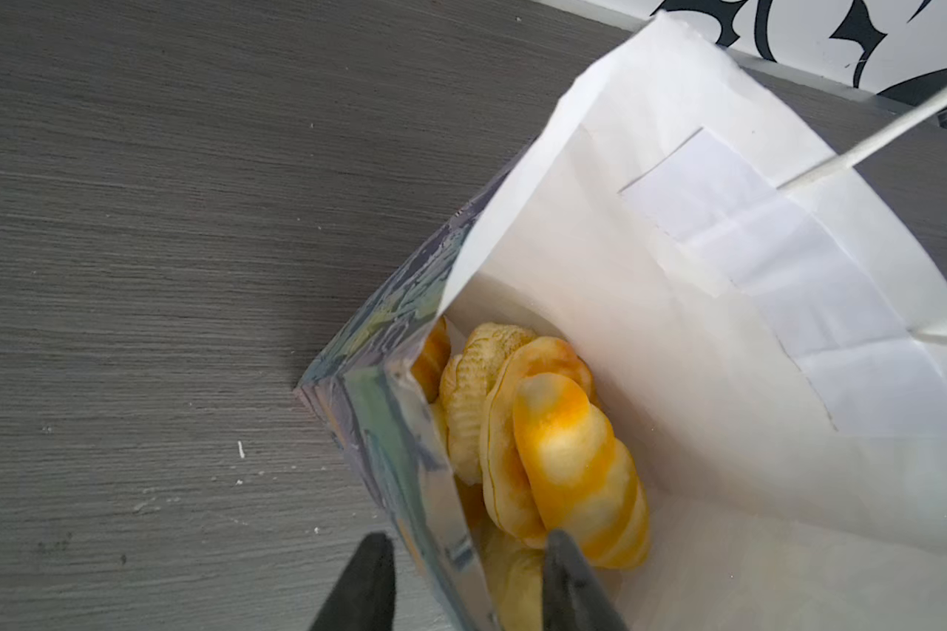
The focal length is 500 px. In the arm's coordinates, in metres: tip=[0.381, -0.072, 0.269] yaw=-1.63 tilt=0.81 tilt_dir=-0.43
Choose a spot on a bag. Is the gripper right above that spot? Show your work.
Bag: pixel (644, 252)
Going straight down, the gripper lands at: (450, 566)
Offset right in the image ≈ 0.088 m
Offset up in the image ≈ 0.082 m
Image right, in the arm's axes = (cos(yaw), sin(yaw)) = (cos(-1.63), sin(-1.63)) = (-0.059, -0.998)
Image up, in the arm's axes = (-sin(yaw), cos(yaw)) = (0.998, -0.059)
Move = offset right * image right + offset up * image up = 0.088 * (-0.059, -0.998) + 0.082 * (0.998, -0.059) = (0.077, -0.093) m
Target = tip + move = (0.381, -0.072) + (0.077, -0.093) = (0.458, -0.165) m
Length of the move = sqrt(0.077^2 + (-0.093)^2) = 0.121 m
Lined up (within 0.02 m)? 0.121 >= 0.02, so no
